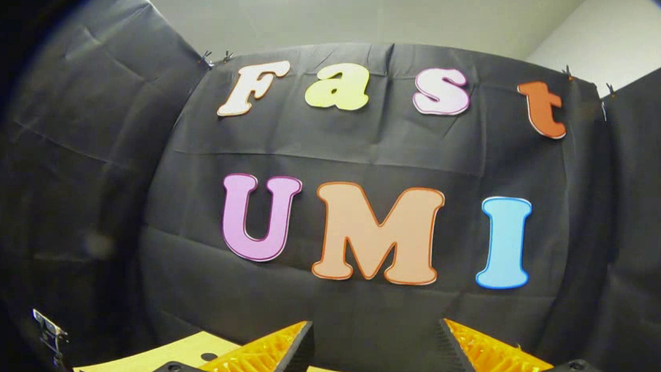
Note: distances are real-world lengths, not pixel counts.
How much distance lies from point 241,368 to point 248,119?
0.973 m

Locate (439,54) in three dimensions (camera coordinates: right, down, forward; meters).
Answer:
(0.380, -0.596, 0.834)

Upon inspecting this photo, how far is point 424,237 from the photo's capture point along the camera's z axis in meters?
0.639

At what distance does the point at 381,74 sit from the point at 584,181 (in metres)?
0.806

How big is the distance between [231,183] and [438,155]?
65.6 centimetres

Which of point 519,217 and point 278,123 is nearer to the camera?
point 519,217

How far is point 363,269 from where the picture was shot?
653mm

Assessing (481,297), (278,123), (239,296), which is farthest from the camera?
(278,123)

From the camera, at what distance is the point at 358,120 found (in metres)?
0.812

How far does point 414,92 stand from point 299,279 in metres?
0.755

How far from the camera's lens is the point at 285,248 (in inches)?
28.71

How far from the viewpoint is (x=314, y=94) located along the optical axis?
0.901 meters

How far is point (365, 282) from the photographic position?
2.110 feet

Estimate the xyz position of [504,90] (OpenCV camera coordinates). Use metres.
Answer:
(0.569, -0.410, 0.710)

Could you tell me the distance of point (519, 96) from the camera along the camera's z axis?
2.263ft

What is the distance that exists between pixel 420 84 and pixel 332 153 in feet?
1.329

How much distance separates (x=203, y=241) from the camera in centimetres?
80.6

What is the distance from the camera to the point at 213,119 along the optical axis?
1001mm

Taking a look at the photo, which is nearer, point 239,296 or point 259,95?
point 239,296

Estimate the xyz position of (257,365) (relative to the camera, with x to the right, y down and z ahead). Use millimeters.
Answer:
(-34, 79, 80)

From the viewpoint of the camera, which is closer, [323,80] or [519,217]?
[519,217]

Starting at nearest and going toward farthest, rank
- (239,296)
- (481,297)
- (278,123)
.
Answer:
(481,297), (239,296), (278,123)

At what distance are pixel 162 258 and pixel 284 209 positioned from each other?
1.922 ft
